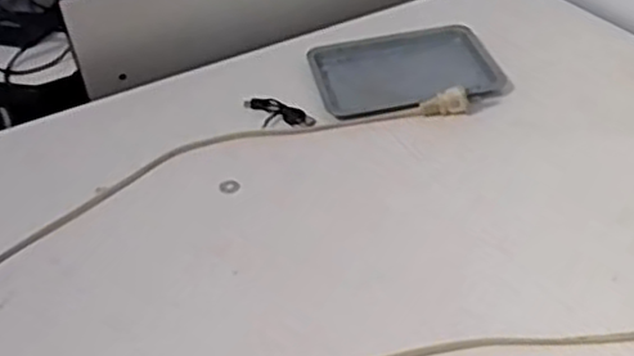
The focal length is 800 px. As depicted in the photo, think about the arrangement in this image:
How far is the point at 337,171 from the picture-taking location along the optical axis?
65.2 cm

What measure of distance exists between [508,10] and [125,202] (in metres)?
0.429

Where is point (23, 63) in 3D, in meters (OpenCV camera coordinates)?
(-0.301, -0.118, 0.846)

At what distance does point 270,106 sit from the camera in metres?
0.724

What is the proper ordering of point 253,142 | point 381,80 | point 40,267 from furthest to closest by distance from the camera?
point 381,80 > point 253,142 > point 40,267

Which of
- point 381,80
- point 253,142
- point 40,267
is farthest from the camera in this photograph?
point 381,80

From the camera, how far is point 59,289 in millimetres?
613

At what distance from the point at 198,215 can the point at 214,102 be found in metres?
0.155

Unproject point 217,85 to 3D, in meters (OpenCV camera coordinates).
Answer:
(-0.094, -0.088, 0.773)

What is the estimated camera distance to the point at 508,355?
0.479 m

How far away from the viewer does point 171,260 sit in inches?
25.14

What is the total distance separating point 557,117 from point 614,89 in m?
0.060

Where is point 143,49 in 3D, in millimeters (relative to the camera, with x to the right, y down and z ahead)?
(-176, -131, 828)

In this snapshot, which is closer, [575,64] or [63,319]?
[63,319]

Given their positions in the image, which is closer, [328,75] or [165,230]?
[165,230]

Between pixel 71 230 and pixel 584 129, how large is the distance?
42.6cm

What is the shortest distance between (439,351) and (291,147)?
10.11 inches

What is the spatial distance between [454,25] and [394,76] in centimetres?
8.7

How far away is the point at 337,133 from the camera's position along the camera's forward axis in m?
0.699

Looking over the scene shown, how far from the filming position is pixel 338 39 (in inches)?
31.61

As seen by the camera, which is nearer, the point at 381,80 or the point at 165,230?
the point at 165,230

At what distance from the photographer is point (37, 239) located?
611 mm

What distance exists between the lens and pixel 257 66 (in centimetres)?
77.8
